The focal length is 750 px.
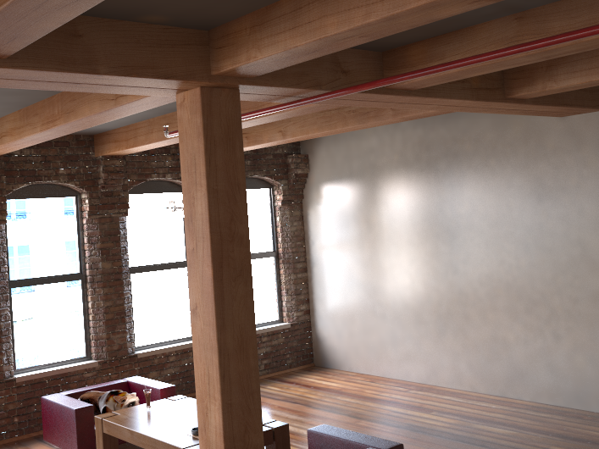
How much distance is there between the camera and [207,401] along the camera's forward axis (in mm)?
4671

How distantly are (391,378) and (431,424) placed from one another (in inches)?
86.8

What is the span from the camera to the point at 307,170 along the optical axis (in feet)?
36.1

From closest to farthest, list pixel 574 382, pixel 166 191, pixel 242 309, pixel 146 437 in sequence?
pixel 242 309 < pixel 146 437 < pixel 574 382 < pixel 166 191

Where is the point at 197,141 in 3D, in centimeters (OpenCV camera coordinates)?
(-62, -50, 458)

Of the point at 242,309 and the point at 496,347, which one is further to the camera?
the point at 496,347

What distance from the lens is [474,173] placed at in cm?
871

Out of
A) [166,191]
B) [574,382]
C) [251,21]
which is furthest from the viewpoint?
[166,191]

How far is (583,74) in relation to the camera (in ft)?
18.7

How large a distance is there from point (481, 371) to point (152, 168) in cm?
476

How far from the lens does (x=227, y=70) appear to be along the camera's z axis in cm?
431

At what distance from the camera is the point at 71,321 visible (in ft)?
29.9

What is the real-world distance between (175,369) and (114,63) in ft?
20.9

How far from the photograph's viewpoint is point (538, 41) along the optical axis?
144 inches

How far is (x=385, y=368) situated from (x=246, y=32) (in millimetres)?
6818

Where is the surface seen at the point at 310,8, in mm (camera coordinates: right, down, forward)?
(55, -1077, 3692)

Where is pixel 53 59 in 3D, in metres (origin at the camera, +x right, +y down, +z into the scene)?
(-1.25, -0.84, 3.83)

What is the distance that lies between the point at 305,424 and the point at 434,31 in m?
4.85

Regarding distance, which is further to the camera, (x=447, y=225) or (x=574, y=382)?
(x=447, y=225)

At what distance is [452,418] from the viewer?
793cm

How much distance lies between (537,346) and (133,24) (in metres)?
5.93

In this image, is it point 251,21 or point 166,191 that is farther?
point 166,191

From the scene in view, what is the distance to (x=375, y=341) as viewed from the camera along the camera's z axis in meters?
10.2
